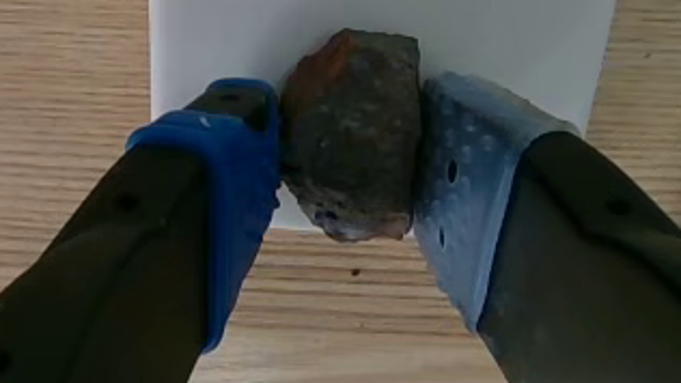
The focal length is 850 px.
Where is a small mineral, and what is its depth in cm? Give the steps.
Pixel: (352, 95)
Endpoints: (283, 134), (419, 134)
Size in pixels = 419 - 283 = 136 px
Physical size ≈ 2.0 cm
Distance from the camera = focal length · physical size / size in pixels = 850 · 2.0 / 136 = 12.5 cm
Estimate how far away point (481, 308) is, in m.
0.118
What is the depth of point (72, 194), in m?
0.139
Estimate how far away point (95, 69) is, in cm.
12.8
